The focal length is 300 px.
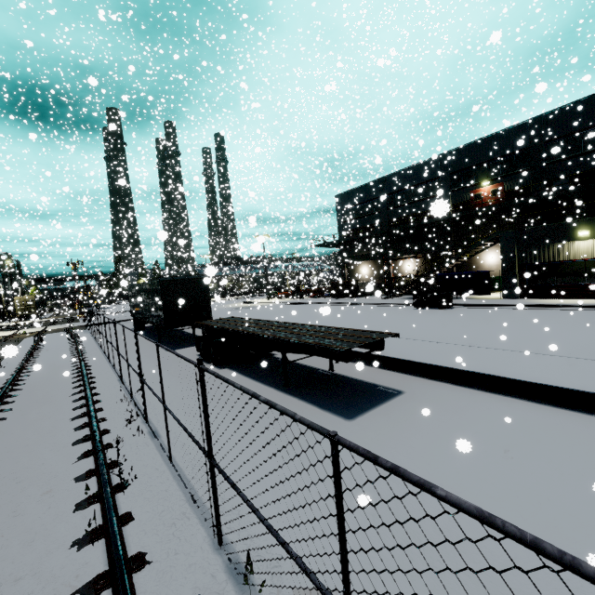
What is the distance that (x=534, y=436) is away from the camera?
5469mm

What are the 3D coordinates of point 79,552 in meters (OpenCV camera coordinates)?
(-2.44, 2.86, 3.33)

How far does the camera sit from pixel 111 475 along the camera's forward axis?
4703 mm

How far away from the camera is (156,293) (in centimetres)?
1716

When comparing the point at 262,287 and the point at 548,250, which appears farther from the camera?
the point at 262,287

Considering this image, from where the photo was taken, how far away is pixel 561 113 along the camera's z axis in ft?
80.6

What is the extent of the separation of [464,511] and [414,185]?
39.3m

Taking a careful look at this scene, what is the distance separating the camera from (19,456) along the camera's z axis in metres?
5.57

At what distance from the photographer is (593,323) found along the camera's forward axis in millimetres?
12867

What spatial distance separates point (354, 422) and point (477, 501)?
9.11 feet

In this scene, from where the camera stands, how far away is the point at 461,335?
1301cm

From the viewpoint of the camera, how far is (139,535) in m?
3.46

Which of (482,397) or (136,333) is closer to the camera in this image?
(136,333)

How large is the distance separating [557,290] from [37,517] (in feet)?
86.4

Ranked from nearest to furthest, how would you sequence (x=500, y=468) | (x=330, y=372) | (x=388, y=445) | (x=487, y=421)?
(x=500, y=468), (x=388, y=445), (x=487, y=421), (x=330, y=372)

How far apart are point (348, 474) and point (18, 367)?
47.7 ft

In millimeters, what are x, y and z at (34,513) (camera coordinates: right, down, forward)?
(-3545, 2918, 4016)

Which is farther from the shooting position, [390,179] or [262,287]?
[262,287]

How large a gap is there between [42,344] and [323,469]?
23.2 metres

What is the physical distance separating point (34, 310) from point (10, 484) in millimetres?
60169

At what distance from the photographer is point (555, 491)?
163 inches

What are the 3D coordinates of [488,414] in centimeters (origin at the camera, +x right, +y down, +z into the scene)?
(412, 252, 641)

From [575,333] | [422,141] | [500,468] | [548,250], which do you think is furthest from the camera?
[548,250]
